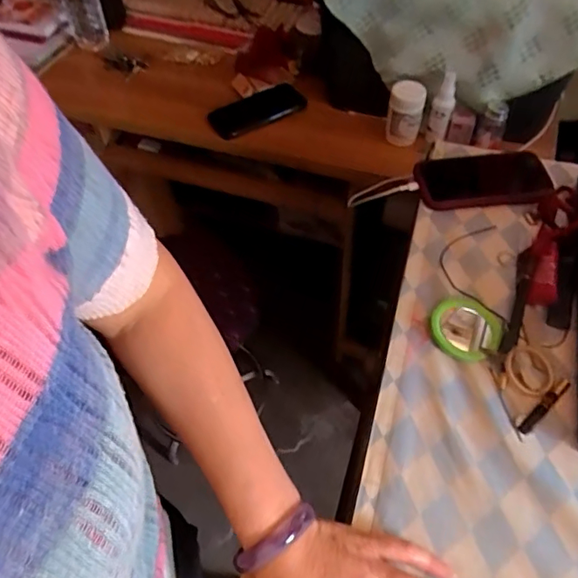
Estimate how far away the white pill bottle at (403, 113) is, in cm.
85.7
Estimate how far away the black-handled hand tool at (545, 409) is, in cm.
46.3
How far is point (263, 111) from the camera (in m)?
0.939
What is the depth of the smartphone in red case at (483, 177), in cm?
63.9
